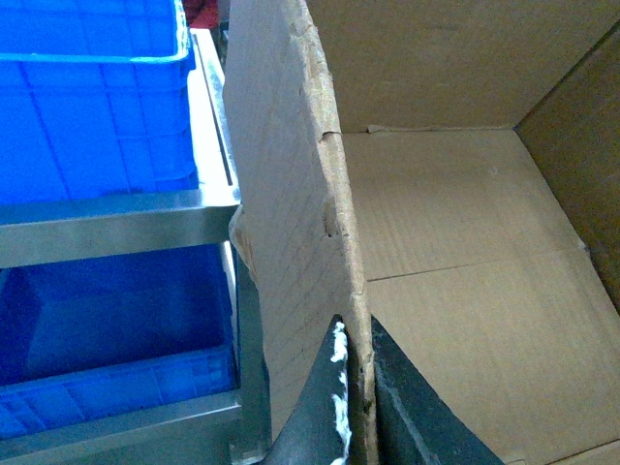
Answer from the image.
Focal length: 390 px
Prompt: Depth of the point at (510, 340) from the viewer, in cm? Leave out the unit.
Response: 30.0

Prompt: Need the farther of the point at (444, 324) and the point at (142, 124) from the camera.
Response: point at (142, 124)

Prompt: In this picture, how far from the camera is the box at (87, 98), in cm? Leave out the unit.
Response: 36.6

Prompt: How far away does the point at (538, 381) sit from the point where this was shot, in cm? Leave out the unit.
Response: 29.1

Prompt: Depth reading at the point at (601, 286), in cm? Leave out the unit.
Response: 34.5

